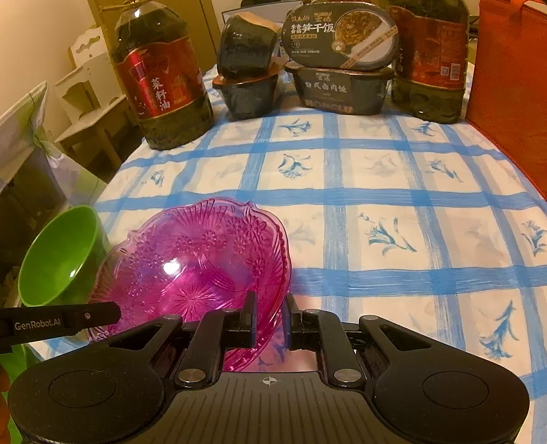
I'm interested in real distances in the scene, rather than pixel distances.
Q1. Length of the straight line joining the spot at (311, 314) and the spot at (373, 81)?
A1. 42.1 cm.

Q2. ok so the spot at (151, 271) and the spot at (278, 168), which one is further away from the camera in this shot
A2. The spot at (278, 168).

Q3. which is nearer, the spot at (407, 53) or the spot at (311, 314)
A3. The spot at (311, 314).

Q4. The spot at (300, 172) and the spot at (278, 168): distance?
A4. 3.4 cm.

Q5. How far is the spot at (151, 271) from the spot at (407, 53)?
A5. 51.5 cm.

Q6. is the camera less than 20 cm away from the spot at (373, 81)
Return a boolean.
A6. False

Q7. What's the range from the camera to the spot at (300, 172)?
A7. 35.3 cm.

Q8. Determine whether the spot at (105, 215) is positioned at a distance of less than 50 cm from the camera. Return a boolean.
A8. True

